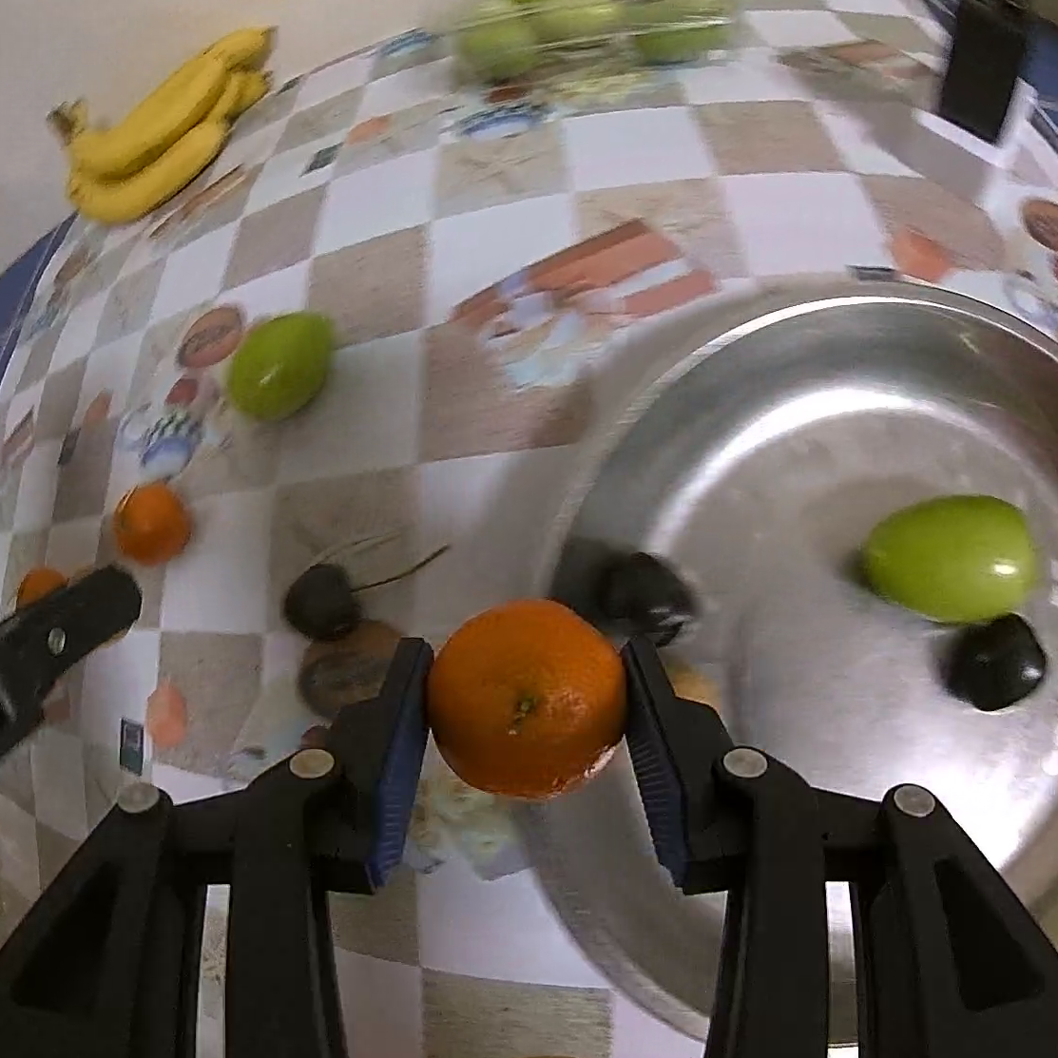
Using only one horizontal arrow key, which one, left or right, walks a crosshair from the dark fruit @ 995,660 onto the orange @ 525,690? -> Left.
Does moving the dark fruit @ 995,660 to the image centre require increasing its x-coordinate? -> No.
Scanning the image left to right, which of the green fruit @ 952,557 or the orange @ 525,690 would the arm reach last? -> The green fruit.
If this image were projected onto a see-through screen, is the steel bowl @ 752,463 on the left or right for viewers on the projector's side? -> Right.
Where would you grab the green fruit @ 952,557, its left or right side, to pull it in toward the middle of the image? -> Left.
